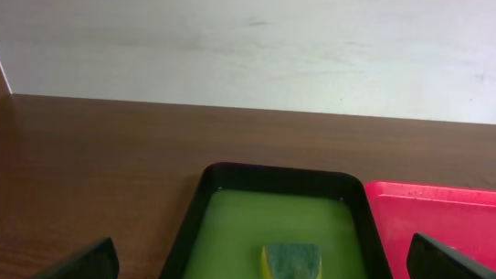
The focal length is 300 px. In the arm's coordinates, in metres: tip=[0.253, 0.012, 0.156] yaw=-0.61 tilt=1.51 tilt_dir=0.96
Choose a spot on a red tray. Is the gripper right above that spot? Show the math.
Red tray: at (494, 224)
Spot straight below the gripper: below the image
Offset right in the image: about 0.287 m
Offset up in the image: about 0.197 m
Image right, in the arm's axes = (cos(yaw), sin(yaw)) = (cos(-0.61), sin(-0.61)) = (0.820, -0.573)
Image up, in the arm's axes = (-sin(yaw), cos(yaw)) = (0.573, 0.820)
Move = offset right * image right + offset up * image up = 0.287 * (0.820, -0.573) + 0.197 * (0.573, 0.820) = (0.348, -0.003) m
Goal = tip + move = (0.253, 0.012) + (0.348, -0.003) = (0.601, 0.009) m
Distance to move = sqrt(0.348^2 + (-0.003)^2) = 0.348 m
Lined up (within 0.02 m)? 0.348 >= 0.02, so no
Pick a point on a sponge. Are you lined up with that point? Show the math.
Sponge: at (291, 260)
Spot straight below the gripper: below the image
Offset right in the image: about 0.032 m
Offset up in the image: about 0.111 m
Image right, in the arm's axes = (cos(yaw), sin(yaw)) = (cos(-0.61), sin(-0.61)) = (0.820, -0.573)
Image up, in the arm's axes = (-sin(yaw), cos(yaw)) = (0.573, 0.820)
Move = offset right * image right + offset up * image up = 0.032 * (0.820, -0.573) + 0.111 * (0.573, 0.820) = (0.090, 0.073) m
Goal = tip + move = (0.253, 0.012) + (0.090, 0.073) = (0.343, 0.085) m
Distance to move = sqrt(0.090^2 + 0.073^2) = 0.116 m
Lined up (within 0.02 m)? 0.116 >= 0.02, so no
